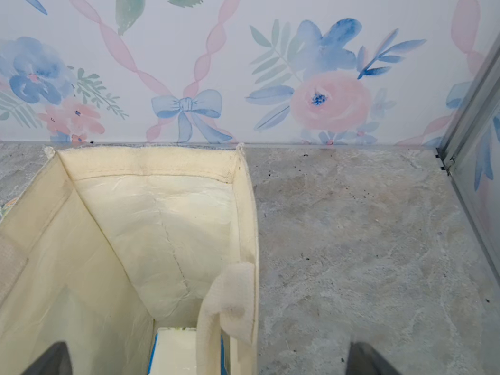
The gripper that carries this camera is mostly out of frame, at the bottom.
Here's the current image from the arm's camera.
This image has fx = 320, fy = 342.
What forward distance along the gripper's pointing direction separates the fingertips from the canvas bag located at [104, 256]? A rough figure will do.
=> The canvas bag: 7 inches.
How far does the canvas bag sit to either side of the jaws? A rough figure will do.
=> 4 inches left, approximately.
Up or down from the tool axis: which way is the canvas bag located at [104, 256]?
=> The gripper should go down.
